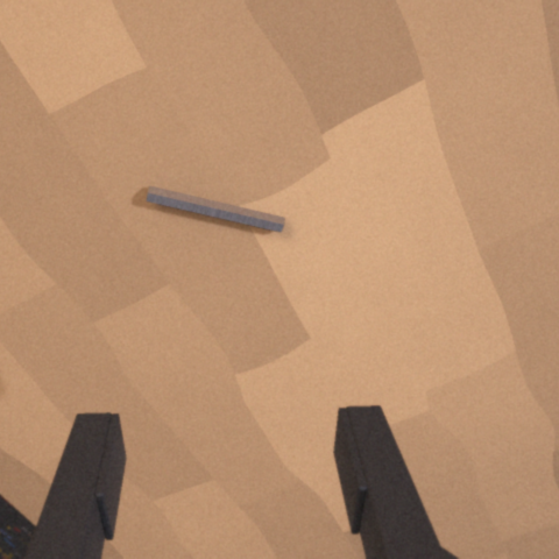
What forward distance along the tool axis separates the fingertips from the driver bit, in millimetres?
103 millimeters

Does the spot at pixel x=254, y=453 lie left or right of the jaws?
right

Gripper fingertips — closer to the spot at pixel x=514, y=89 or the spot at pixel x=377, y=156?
the spot at pixel x=377, y=156

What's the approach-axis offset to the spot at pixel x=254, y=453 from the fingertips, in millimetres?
107 millimeters

